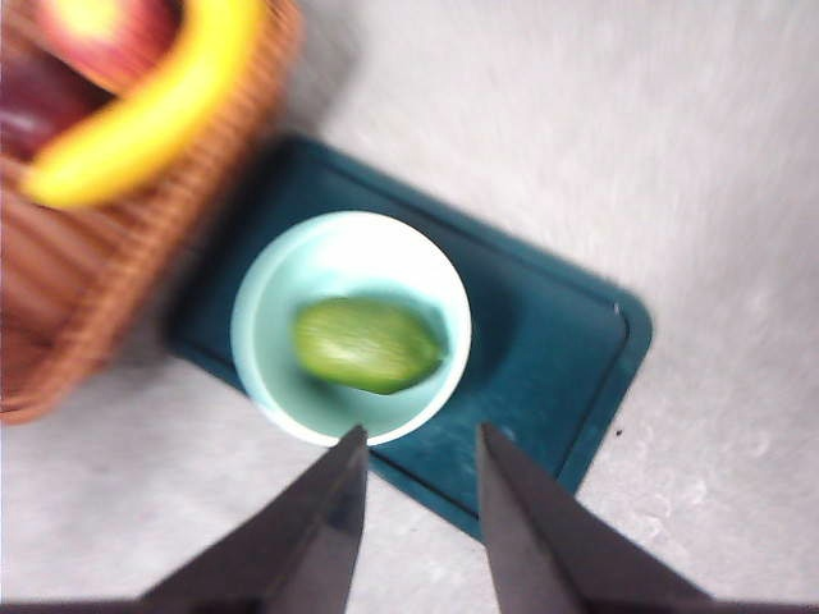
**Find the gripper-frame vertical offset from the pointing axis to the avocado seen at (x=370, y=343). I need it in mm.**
It's 52 mm down.

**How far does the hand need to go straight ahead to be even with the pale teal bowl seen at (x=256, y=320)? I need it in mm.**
Approx. 177 mm.

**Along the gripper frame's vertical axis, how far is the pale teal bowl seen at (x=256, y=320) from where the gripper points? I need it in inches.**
Move 1.8 in down.

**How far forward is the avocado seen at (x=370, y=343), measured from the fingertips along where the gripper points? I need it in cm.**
Estimated 16.1 cm.

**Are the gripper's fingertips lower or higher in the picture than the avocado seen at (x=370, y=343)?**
In the picture, the gripper's fingertips appear lower than the avocado seen at (x=370, y=343).

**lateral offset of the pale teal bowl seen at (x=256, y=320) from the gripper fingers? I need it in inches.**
3.4 in left.

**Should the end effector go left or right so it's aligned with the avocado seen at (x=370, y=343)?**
I'd say left.

